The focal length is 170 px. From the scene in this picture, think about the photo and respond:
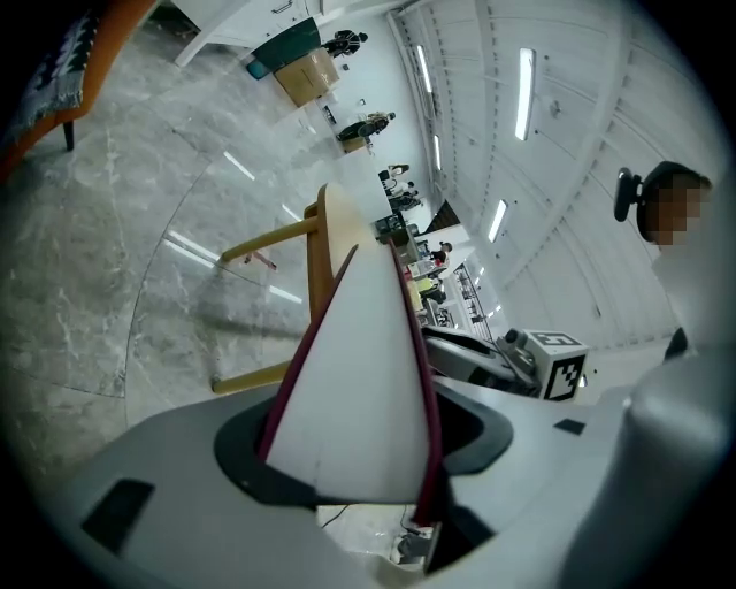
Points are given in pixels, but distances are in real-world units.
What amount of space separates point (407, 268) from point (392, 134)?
551.7cm

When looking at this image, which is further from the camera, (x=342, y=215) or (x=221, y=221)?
(x=221, y=221)

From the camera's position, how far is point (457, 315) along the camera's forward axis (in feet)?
15.63

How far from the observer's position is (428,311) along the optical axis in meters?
4.31

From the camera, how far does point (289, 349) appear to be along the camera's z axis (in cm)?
67.0

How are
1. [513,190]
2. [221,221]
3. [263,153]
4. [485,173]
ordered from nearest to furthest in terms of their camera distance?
[221,221] → [263,153] → [513,190] → [485,173]

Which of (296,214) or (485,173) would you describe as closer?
(296,214)

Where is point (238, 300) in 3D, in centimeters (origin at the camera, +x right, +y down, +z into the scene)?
(-42.7, 2.5, 51.1)

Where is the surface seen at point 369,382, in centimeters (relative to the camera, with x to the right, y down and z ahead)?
(0.2, 4.0, 7.3)

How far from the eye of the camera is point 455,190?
14.773 feet

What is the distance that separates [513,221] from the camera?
8.728 ft

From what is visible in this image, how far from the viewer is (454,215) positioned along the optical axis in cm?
477.4

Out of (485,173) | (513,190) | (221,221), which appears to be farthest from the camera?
(485,173)

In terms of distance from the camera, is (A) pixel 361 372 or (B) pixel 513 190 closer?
(A) pixel 361 372

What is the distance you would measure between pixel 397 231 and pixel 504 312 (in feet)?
11.24

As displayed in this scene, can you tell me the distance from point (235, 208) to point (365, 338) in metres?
0.79

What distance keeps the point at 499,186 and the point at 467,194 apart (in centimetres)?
150.4

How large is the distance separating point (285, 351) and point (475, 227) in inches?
207.27

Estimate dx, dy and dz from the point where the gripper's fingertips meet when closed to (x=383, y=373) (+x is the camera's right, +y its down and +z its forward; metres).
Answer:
(0.000, -0.016, -0.034)

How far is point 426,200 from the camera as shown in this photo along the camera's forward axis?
5.11 metres

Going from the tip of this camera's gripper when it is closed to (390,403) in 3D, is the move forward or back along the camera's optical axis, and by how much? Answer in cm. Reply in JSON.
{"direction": "back", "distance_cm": 4.5}

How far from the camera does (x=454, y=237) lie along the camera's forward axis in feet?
15.01

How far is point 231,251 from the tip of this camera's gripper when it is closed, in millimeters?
605

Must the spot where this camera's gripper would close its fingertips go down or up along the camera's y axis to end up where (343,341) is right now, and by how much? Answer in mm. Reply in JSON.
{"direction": "up", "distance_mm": 27}

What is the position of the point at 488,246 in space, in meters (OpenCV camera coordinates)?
(3.273, -1.248, 3.993)

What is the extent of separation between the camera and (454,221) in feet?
15.48

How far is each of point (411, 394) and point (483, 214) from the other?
5.16 metres
